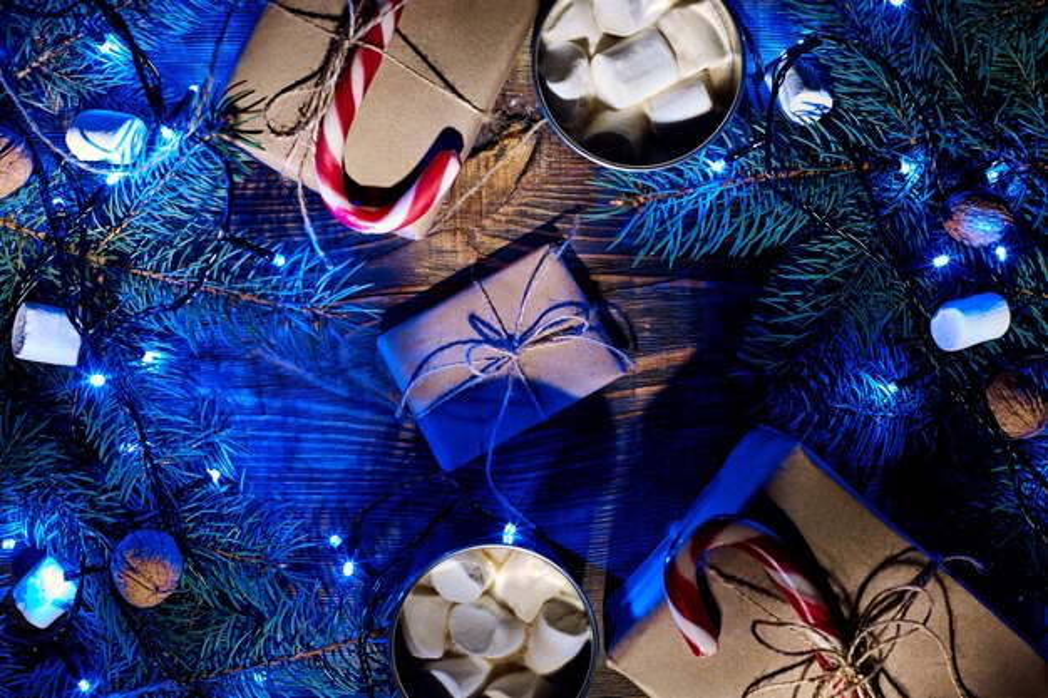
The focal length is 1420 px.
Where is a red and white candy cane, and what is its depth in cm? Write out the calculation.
Location: (770, 564)
Edge pixels: (668, 559), (839, 631)
Size in the image = √((839 − 668)² + (631 − 559)²) = 186 px
Actual size ≈ 7.6 cm
Distance = focal length × actual size / size in the image = 1420 × 7.6 / 186 = 58.0 cm
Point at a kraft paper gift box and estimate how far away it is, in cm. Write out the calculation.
Location: (496, 325)
Edge pixels: (409, 405), (591, 307)
Size in the image = √((591 − 409)² + (405 − 307)²) = 207 px
Actual size ≈ 9.4 cm
Distance = focal length × actual size / size in the image = 1420 × 9.4 / 207 = 64.5 cm
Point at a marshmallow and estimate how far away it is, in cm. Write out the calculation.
Location: (633, 69)
Edge pixels: (596, 91), (672, 49)
Size in the image = √((672 − 596)² + (91 − 49)²) = 87 px
Actual size ≈ 3.7 cm
Distance = focal length × actual size / size in the image = 1420 × 3.7 / 87 = 60.4 cm
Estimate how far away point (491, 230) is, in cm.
65.1
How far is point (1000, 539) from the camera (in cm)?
61.9
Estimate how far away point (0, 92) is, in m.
0.614
